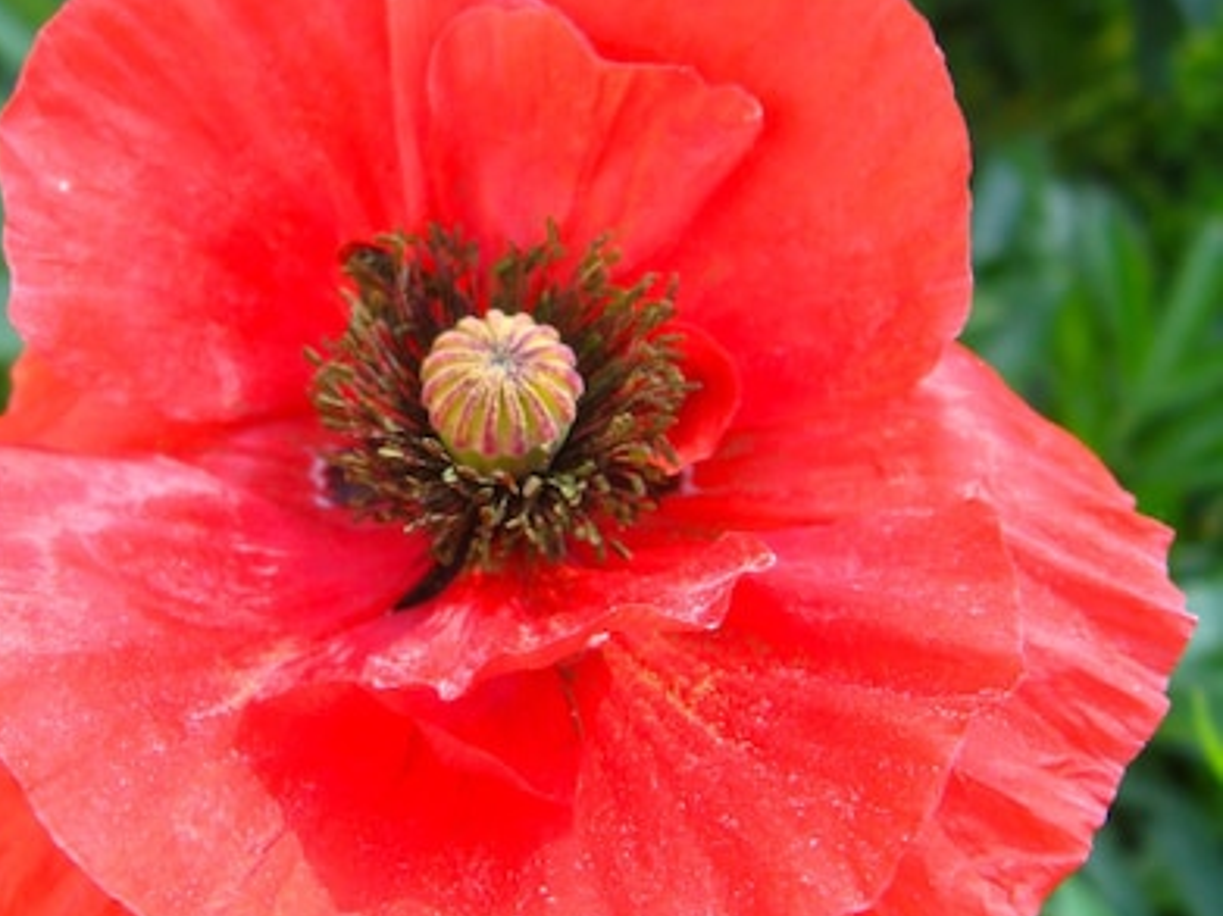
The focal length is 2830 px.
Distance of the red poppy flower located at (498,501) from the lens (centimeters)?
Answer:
Measured from the camera, the red poppy flower located at (498,501) is 19.6 cm away.
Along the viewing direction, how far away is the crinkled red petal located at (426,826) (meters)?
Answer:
Seen from the camera, the crinkled red petal located at (426,826) lies at a depth of 0.179 m.
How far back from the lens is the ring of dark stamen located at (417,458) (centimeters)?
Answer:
In camera coordinates, the ring of dark stamen located at (417,458) has a depth of 19.5 cm.
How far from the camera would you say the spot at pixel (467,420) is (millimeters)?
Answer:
Seen from the camera, the spot at pixel (467,420) lies at a depth of 188 mm.
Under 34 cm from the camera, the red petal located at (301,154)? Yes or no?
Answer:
yes
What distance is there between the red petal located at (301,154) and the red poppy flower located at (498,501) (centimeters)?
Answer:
From the red petal located at (301,154) to the red poppy flower located at (498,501) it is 2.8 cm.
